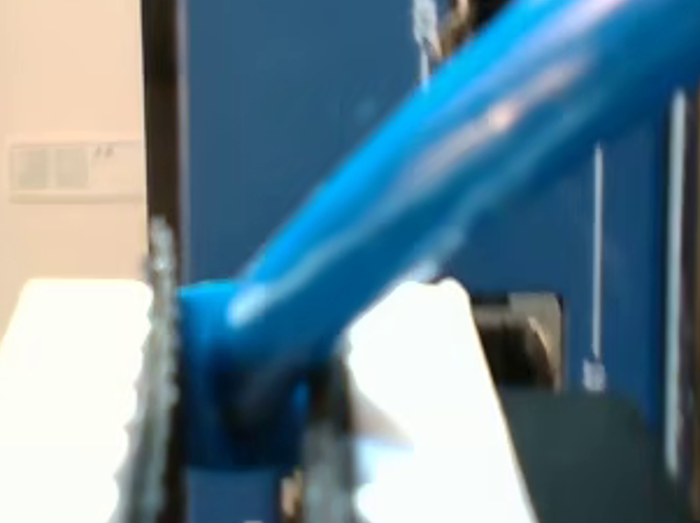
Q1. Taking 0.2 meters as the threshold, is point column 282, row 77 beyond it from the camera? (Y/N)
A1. N

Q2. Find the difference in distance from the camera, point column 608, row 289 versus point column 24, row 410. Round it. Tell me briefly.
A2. Relative to point column 24, row 410, point column 608, row 289 is further back by 0.04 meters.

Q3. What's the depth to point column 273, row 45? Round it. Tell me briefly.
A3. Point column 273, row 45 has a depth from the camera of 0.13 meters.

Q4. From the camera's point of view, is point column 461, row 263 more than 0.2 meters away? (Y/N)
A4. N

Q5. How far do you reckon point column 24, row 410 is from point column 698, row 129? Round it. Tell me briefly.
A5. The estimated distance from point column 698, row 129 to point column 24, row 410 is 0.06 meters.

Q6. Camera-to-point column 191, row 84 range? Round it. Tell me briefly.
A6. Point column 191, row 84 sits 0.13 meters from the camera.

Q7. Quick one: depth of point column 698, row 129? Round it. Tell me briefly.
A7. Point column 698, row 129 is at a depth of 0.12 meters.

